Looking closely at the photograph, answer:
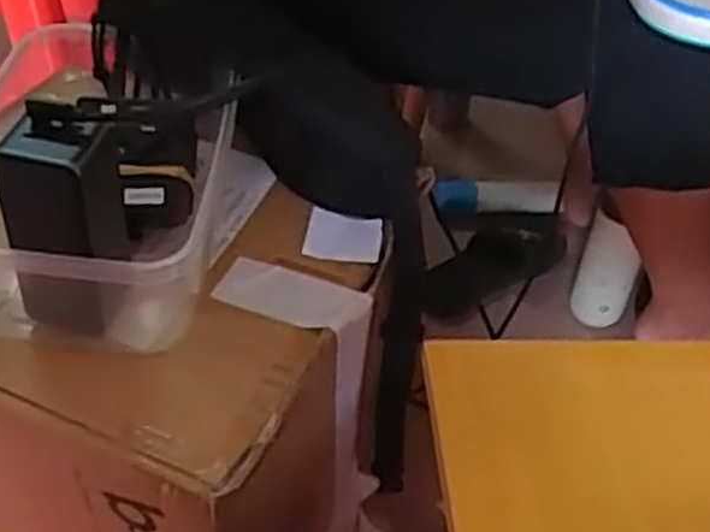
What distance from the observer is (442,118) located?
155.1 centimetres

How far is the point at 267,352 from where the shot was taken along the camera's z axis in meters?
0.555

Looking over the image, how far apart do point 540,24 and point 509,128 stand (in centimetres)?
76.5

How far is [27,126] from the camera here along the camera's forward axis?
1.598 ft

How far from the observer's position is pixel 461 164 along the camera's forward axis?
5.351 ft

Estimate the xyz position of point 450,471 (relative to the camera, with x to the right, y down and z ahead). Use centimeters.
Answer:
(4.6, 10.0, 44.1)

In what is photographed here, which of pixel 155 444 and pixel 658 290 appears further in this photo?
pixel 658 290

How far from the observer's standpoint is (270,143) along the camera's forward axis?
68.1 cm

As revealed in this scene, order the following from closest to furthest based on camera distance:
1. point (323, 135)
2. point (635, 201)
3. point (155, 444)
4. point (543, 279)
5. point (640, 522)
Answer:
1. point (640, 522)
2. point (155, 444)
3. point (323, 135)
4. point (635, 201)
5. point (543, 279)

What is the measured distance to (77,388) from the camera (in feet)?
1.734

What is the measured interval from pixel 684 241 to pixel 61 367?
662mm

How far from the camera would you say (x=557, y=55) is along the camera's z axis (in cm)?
83.4

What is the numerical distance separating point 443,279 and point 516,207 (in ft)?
0.485

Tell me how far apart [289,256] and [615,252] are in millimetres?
597

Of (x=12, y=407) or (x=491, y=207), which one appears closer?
(x=12, y=407)

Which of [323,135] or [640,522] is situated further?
[323,135]

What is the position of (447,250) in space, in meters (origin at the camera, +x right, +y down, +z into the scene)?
(0.126, -0.020, 1.267)

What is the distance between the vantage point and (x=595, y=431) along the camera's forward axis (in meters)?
0.442

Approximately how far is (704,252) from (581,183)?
33.0cm

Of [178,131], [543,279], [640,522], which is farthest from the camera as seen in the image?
[543,279]

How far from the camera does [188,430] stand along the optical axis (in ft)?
1.665

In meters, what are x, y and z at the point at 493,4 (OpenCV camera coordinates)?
(0.114, -0.218, 0.767)

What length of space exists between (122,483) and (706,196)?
0.650 metres
